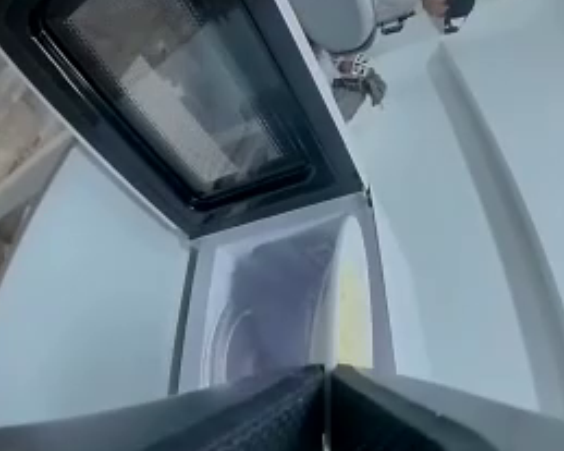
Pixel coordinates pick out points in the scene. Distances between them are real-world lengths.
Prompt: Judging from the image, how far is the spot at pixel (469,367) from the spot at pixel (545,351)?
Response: About 31.6 cm, straight-line.

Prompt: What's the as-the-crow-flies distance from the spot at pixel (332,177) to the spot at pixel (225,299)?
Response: roughly 20.6 cm

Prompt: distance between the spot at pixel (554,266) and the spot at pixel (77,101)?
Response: Estimated: 149.4 cm.

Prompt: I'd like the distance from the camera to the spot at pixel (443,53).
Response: Approximately 194.7 cm.

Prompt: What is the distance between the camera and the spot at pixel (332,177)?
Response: The depth is 33.1 cm.

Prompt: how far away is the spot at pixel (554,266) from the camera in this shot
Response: Maybe 103.0 cm.

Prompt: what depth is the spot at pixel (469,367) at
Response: 114.6 cm from the camera.

